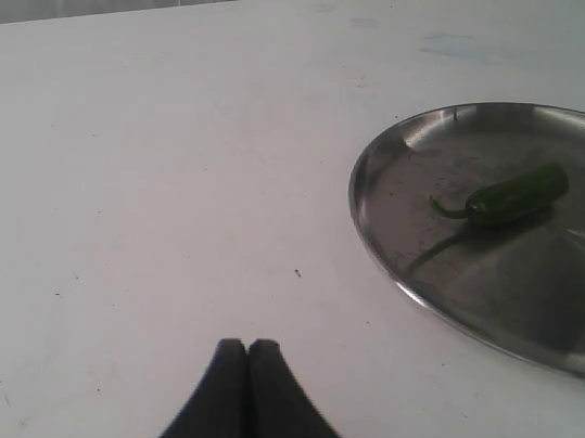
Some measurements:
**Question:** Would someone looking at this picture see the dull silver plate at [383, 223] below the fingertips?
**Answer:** no

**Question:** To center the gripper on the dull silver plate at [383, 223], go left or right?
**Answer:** right

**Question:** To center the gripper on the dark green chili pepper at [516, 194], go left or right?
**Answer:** right

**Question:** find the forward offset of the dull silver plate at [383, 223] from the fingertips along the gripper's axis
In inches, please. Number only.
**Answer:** 9

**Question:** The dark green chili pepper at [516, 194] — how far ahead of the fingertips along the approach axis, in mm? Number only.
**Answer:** 215

